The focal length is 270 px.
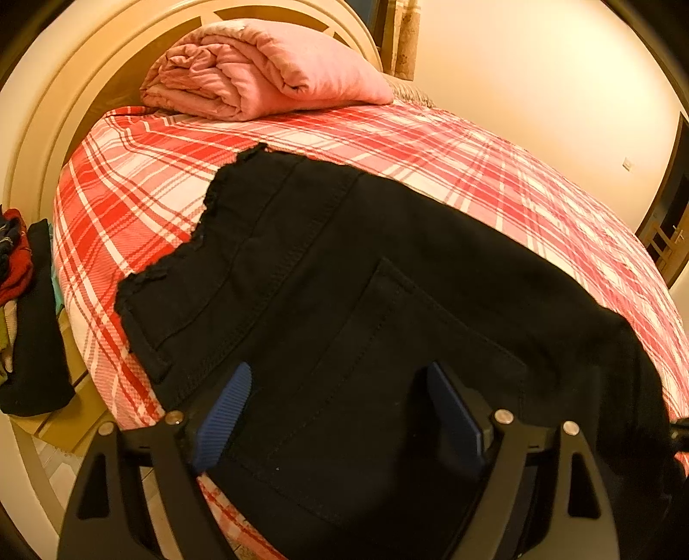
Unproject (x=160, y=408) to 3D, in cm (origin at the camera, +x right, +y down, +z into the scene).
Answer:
(-9.5, 6.2, 11.0)

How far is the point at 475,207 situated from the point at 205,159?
29.3 cm

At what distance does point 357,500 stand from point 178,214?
0.222 m

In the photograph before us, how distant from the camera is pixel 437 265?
0.112 metres

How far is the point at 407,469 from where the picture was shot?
0.083m

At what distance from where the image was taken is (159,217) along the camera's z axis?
179mm

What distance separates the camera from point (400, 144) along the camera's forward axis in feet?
1.122

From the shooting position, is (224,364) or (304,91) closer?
(224,364)

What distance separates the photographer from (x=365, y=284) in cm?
11.1

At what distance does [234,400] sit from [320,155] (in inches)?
10.02

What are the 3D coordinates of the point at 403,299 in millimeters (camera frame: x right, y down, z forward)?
(28, 2, 109)

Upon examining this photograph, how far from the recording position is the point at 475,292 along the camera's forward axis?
0.355 ft

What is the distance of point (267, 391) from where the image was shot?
0.097m

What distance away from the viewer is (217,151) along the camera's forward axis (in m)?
0.247

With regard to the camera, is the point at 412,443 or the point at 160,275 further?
the point at 160,275

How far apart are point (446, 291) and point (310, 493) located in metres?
0.100

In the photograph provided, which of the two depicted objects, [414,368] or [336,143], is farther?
[336,143]

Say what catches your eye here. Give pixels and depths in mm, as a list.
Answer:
- pink blanket (259,73): 296 mm
- black pants (366,302): 109 mm
- plaid bedspread (142,189): 203 mm
